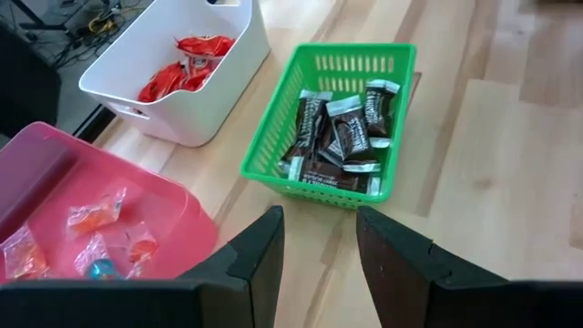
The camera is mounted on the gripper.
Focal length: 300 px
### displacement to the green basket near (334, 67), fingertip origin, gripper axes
1.2 inches to the right, 1.9 inches up and 8.3 inches forward

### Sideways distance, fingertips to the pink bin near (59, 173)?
11.7 inches to the left

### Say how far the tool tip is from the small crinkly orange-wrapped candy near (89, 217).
11.2 inches

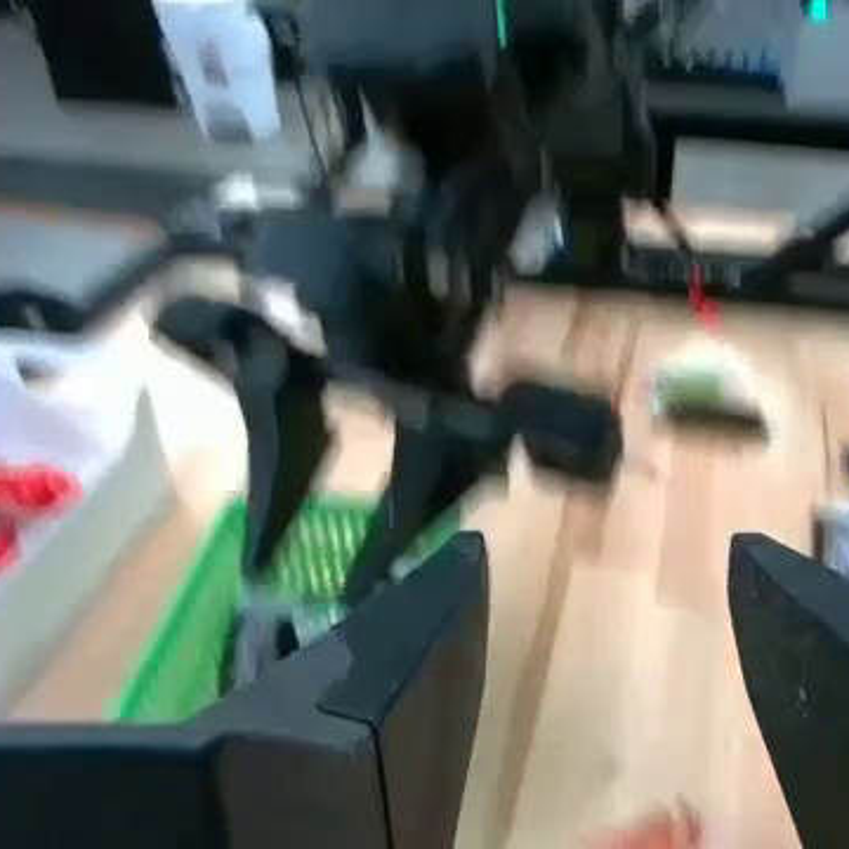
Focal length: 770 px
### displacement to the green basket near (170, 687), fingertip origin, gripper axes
6.2 inches to the left, 5.6 inches down and 5.9 inches forward

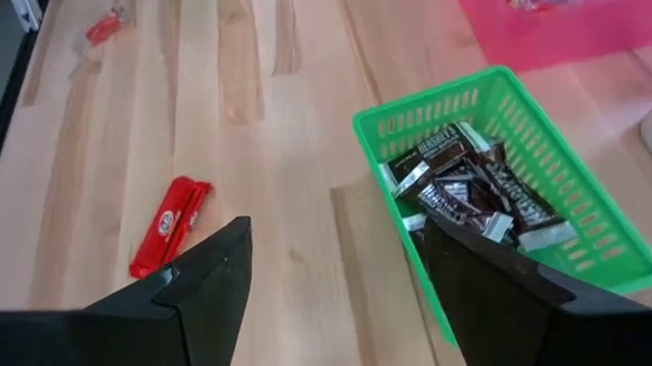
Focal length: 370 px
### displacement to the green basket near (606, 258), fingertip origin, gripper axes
6.0 inches to the right, 2.3 inches down and 3.0 inches forward

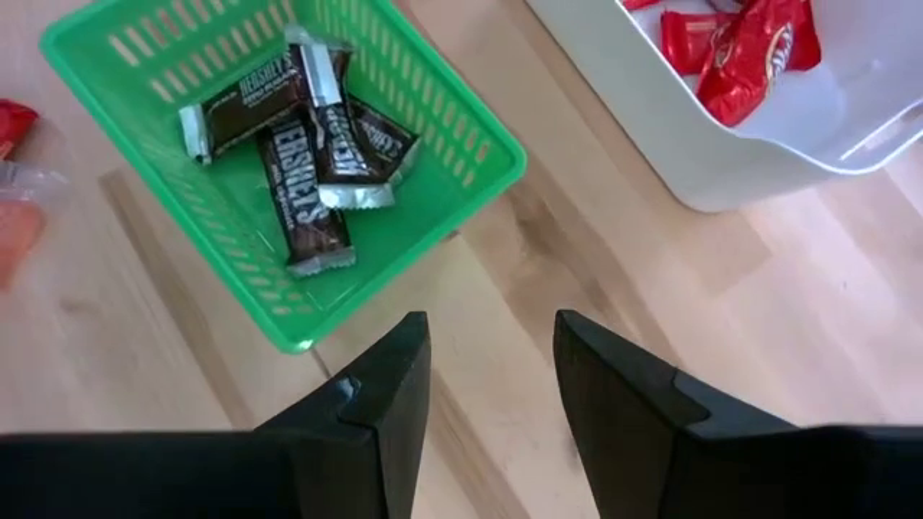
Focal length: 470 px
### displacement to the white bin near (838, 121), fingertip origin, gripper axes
7.2 inches to the right, 1.5 inches up and 6.0 inches forward

